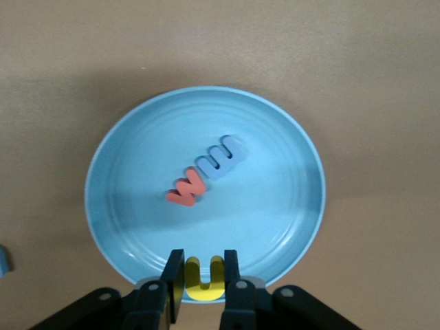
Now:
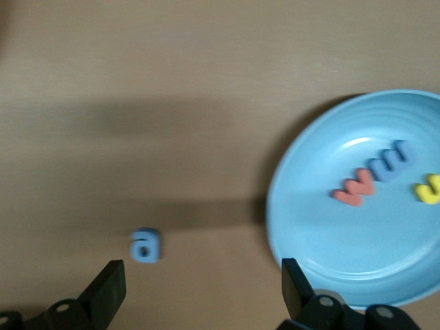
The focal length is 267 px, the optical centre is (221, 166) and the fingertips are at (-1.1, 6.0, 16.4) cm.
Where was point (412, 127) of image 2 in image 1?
[240, 121]
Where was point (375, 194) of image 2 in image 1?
[207, 193]
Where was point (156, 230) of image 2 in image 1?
[1, 246]
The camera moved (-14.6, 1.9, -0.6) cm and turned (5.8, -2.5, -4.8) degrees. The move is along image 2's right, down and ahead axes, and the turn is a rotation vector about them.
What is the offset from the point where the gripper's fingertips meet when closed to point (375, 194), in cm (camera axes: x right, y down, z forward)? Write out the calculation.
Same point in image 1: (207, 193)
Lens distortion: small
Without the rotation = (207, 193) rotated by (-5.8, 2.5, 4.8) degrees = (215, 220)
Shift in x = 215 − 375 = -160 px
Pixels from centre = 215 − 221 = -6 px
Depth = (focal length × move right − pixels from centre × move ahead) / shift = (267 × (-14.6) − (-6) × (-0.6)) / (-160) = (-3898.2 − 3.6) / (-160) = -3901.8 / (-160) = 24.4 cm
Right of the camera ≈ 14.3 cm
Down from the camera ≈ 2.7 cm
From the fingertips = (right, down, depth) − fingertips = (14.3, 2.7, 24.4) − (-1.1, 6.0, 16.4) = (15.4, -3.3, 8.0) cm
Between the fingers? no
